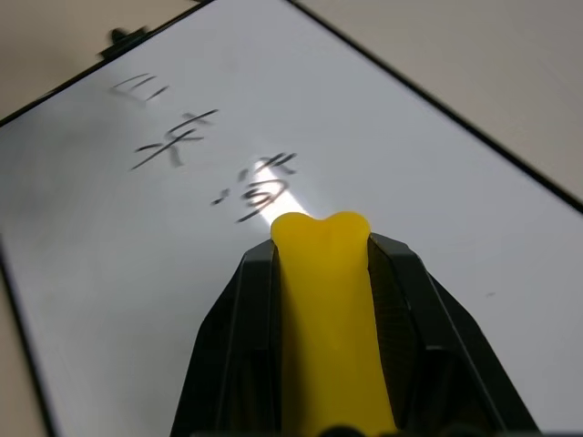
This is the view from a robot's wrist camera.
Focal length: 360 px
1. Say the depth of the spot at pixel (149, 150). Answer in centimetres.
18.1 centimetres
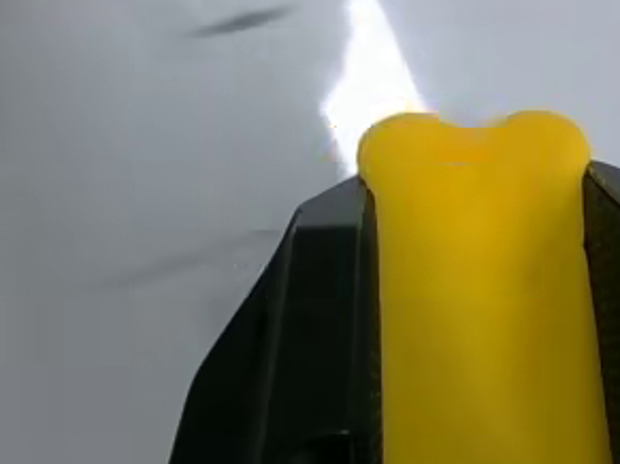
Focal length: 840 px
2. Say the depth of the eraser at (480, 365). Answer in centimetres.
8.6 centimetres
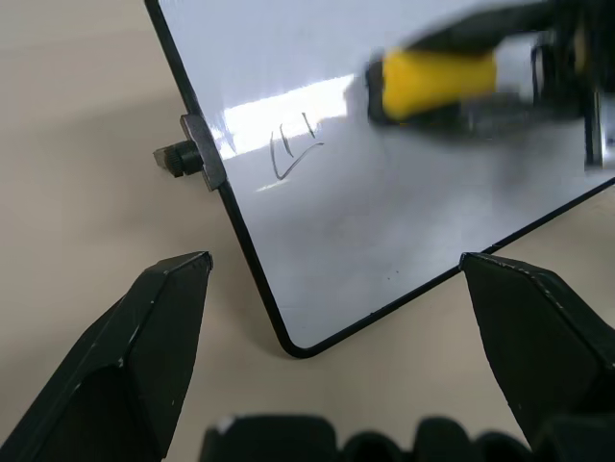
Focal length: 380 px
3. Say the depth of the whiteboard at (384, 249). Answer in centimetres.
20.3 centimetres
